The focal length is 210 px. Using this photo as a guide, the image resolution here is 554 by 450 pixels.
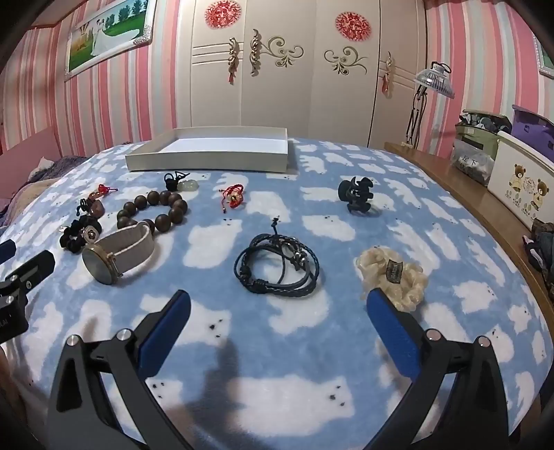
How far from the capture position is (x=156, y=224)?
0.672 ft

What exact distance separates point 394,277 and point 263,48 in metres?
1.272

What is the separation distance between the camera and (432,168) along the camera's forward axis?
0.535m

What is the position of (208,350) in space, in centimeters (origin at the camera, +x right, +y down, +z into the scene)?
(-4.6, 8.1, 11.8)

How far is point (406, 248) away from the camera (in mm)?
214

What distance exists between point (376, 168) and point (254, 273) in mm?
373

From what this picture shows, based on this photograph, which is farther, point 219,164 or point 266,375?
point 219,164

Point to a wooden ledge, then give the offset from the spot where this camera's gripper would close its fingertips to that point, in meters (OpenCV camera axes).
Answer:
[459,194], offset (0.457, -0.118, 0.256)

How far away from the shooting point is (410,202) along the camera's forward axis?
30.6 centimetres

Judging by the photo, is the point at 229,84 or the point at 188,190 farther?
the point at 229,84

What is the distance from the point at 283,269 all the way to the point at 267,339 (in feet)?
0.216

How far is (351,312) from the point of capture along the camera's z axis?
0.149 meters

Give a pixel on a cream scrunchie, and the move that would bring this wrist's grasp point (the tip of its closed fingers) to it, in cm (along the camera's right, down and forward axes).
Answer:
(393, 274), offset (9.6, 0.3, 2.8)

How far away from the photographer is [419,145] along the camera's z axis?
118.4cm

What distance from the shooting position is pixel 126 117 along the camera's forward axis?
149.5cm

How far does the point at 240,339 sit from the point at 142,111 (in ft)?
7.207

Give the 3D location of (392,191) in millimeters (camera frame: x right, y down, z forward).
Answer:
(198, -61, 328)

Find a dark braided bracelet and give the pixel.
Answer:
(277, 267)

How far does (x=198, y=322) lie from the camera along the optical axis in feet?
0.441

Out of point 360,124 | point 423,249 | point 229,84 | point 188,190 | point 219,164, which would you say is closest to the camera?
point 423,249
